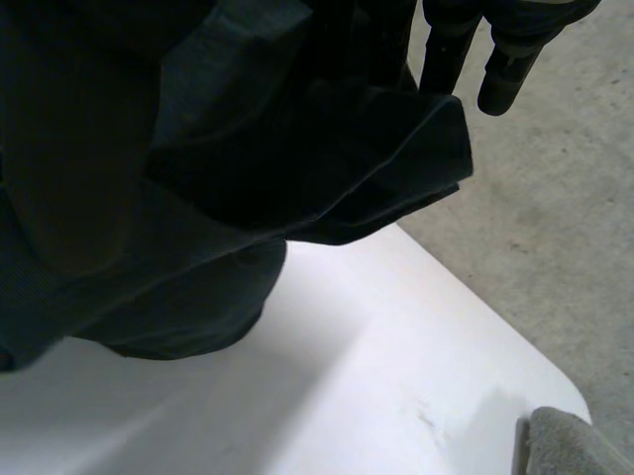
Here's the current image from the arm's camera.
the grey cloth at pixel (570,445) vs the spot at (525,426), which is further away The spot at (525,426), I'd say.
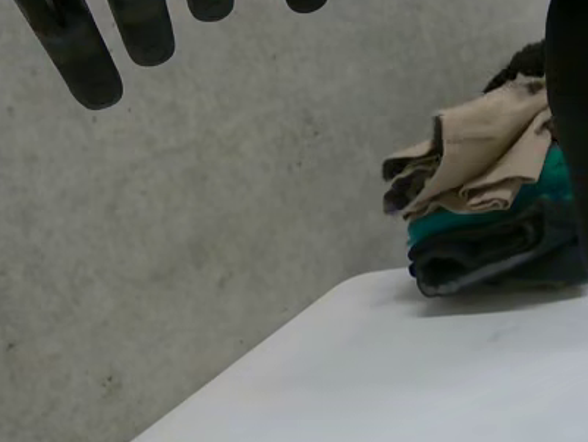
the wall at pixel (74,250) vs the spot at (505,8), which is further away The spot at (505,8), I'd say.
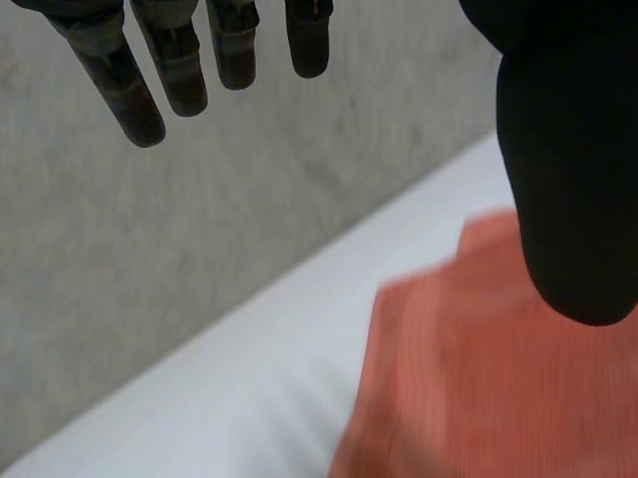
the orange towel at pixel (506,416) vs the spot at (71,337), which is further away The spot at (71,337), I'd say.
